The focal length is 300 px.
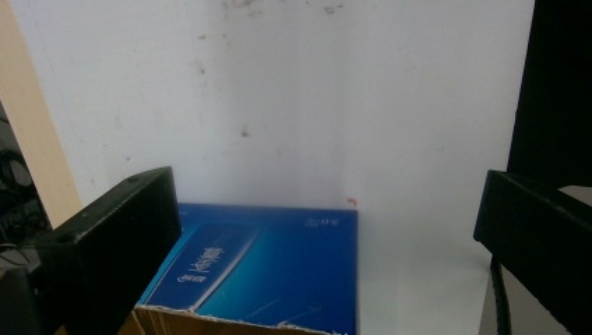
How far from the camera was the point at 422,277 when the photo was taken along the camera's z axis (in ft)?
1.125

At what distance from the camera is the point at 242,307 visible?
207 millimetres

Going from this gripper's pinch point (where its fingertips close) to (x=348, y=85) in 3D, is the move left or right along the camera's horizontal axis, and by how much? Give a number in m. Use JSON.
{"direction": "right", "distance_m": 0.040}

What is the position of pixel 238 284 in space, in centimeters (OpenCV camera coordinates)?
(-4.4, 8.8, 23.0)

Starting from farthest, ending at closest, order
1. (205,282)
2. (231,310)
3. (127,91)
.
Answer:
(127,91) > (205,282) > (231,310)

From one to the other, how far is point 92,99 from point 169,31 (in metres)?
0.129

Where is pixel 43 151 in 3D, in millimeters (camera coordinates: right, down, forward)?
(-323, -21, 385)

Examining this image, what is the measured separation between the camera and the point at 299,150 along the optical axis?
0.318m

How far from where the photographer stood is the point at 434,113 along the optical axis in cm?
28.1

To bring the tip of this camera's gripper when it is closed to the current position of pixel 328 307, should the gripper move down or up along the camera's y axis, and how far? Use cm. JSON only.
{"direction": "down", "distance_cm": 8.7}

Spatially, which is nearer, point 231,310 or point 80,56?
point 231,310

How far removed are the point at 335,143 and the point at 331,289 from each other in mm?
144

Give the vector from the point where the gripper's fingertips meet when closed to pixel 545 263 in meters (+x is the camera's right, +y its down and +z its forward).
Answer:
(0.050, 0.015, -0.042)

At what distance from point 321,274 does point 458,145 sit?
0.582 ft

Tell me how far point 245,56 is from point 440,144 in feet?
0.678

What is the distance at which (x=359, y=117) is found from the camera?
29.4cm

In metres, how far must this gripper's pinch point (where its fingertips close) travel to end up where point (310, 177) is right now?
0.213

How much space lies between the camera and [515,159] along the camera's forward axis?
28.2 cm

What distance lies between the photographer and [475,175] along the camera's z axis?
293 mm

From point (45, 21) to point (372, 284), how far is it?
1.526 ft

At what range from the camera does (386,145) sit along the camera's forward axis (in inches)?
11.78

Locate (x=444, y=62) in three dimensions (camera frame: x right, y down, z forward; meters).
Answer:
(0.130, -0.093, 0.264)

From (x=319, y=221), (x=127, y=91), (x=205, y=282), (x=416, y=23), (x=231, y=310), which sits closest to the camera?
(x=231, y=310)

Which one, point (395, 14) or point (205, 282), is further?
point (395, 14)

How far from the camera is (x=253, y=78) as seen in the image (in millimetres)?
301

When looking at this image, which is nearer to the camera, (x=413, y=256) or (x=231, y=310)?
(x=231, y=310)

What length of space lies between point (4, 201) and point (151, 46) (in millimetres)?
1547
